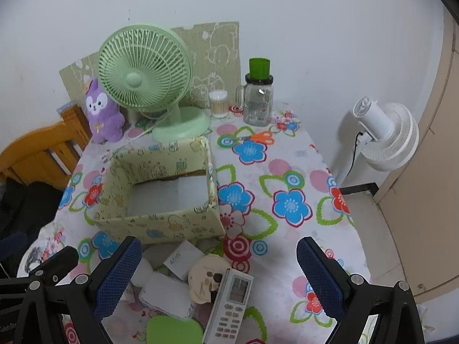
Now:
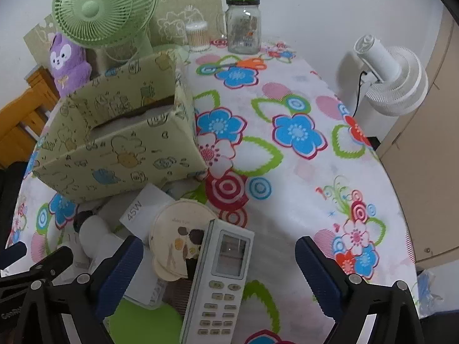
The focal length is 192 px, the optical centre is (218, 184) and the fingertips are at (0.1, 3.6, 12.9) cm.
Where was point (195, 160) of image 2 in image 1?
[219, 229]
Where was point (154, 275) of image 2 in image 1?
[190, 300]
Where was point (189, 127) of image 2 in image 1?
[218, 212]
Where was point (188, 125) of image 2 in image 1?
[218, 211]
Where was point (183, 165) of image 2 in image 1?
[211, 232]
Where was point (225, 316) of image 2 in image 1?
[232, 326]
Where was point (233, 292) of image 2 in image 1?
[238, 312]
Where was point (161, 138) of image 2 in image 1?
[201, 218]
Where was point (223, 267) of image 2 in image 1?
[233, 296]
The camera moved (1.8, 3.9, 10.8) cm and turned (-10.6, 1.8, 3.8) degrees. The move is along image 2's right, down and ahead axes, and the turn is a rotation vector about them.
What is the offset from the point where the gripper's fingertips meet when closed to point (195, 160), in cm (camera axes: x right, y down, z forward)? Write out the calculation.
Match in image 1: (219, 229)
Lens distortion: small
Corrected for the turn = (219, 229) rotated by (10.6, -1.8, -3.8) degrees = (215, 193)
Parallax in y = 193 - 160 = 33 px
Pixels from centre = 193 - 184 = 9 px
Depth = (focal length * move down - pixels from centre * move ahead) / parallax = (192 * 3.9 - 9 * 10.8) / 33 = (748.8 - 97.2) / 33 = 651.6 / 33 = 19.7 cm
Right of the camera = (x - centre x) * depth / focal length = (195 - 218) * 19.7 / 192 = -2.4 cm
Down from the camera = (y - centre y) * depth / focal length = (160 - 184) * 19.7 / 192 = -2.5 cm
From the fingertips = (right, down, depth) - fingertips = (-2.4, -2.5, 19.7) - (0.1, 3.6, 12.9) = (-2.5, -6.1, 6.8) cm
If I closed now, would that point be between the fingertips? no
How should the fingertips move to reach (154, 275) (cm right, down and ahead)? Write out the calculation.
Match in image 1: (190, 300)
Lens distortion: too large to triangulate
Depth by eye: about 14.9 cm
Right of the camera: about -5.6 cm
Down from the camera: about 8.0 cm
From the fingertips = (right, down, depth) - fingertips = (-5.6, 8.0, 14.9) - (0.1, 3.6, 12.9) = (-5.7, 4.4, 2.0) cm
If I closed now, would that point be between the fingertips? no
